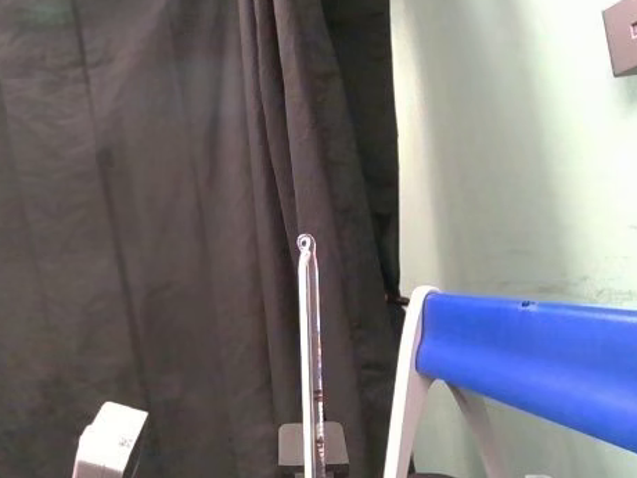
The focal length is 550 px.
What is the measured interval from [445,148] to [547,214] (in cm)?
32.1

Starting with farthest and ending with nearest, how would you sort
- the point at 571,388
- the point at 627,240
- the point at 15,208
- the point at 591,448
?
the point at 15,208, the point at 591,448, the point at 627,240, the point at 571,388

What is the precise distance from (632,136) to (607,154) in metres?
0.05

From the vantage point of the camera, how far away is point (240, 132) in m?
1.13

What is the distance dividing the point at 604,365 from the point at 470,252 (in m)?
0.84

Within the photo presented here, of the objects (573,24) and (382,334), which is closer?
(573,24)

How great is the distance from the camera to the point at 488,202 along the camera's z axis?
105.0cm

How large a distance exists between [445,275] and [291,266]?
396 millimetres

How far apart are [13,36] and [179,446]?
0.96 metres

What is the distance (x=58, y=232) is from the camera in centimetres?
113.1

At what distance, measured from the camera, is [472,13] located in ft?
3.34

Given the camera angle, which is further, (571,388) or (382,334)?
(382,334)

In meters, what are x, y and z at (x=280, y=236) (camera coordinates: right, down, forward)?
(-0.073, -0.005, 1.027)

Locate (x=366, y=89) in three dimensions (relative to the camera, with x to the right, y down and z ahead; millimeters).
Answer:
(101, -321, 1183)

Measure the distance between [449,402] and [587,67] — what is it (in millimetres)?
735

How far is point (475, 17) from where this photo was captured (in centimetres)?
101.0

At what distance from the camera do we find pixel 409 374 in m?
0.48

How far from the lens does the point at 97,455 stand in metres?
0.24

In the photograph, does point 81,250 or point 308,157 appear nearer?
point 308,157

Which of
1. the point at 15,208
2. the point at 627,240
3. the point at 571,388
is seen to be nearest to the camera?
the point at 571,388

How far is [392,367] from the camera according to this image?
91.1cm

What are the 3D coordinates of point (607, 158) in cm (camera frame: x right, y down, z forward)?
(39.5, -11.0, 77.7)

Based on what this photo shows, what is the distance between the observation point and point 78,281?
1.13 meters
